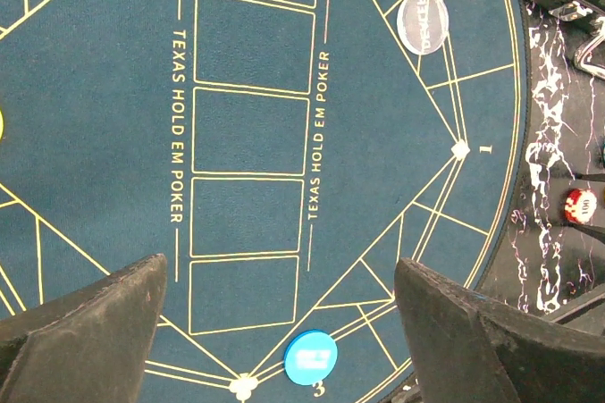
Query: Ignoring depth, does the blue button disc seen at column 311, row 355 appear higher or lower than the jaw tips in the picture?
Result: lower
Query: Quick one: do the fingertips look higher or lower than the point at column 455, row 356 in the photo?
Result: higher
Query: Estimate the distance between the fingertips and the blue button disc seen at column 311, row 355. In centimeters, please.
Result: 21.8
